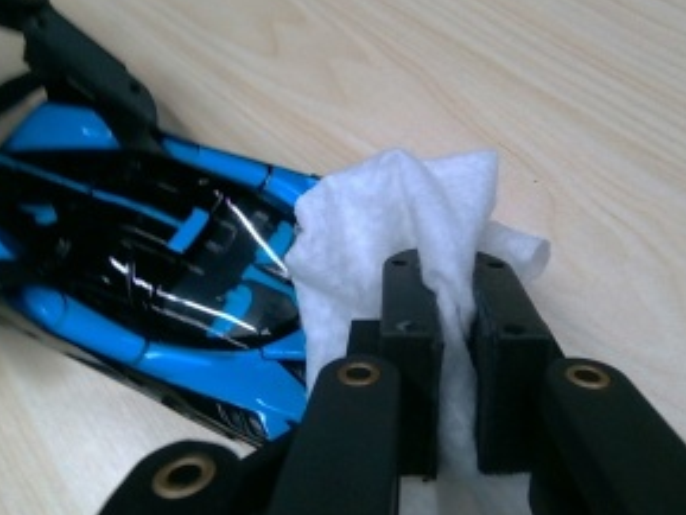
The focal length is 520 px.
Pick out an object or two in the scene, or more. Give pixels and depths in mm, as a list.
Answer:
- crumpled white wipe (404, 238): 90 mm

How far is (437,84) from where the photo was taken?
18.4cm

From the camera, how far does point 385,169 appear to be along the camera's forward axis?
0.087 metres

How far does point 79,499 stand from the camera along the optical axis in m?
0.124

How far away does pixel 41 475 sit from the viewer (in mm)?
128

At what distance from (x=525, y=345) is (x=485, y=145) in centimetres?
11.1

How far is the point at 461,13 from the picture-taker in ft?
0.671

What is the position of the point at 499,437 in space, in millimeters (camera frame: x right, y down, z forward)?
(23, 26, 72)

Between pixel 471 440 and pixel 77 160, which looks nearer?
pixel 471 440

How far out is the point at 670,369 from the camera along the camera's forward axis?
0.393ft

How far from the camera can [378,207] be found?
0.287 feet

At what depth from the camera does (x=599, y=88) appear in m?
0.173

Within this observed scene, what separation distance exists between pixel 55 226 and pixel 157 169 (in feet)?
0.089

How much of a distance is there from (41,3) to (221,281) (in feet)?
0.327

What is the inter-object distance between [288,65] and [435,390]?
160mm

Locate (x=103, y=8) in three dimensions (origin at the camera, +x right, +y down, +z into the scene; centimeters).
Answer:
(-10.5, -11.0, 23.6)

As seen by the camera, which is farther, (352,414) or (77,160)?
(77,160)
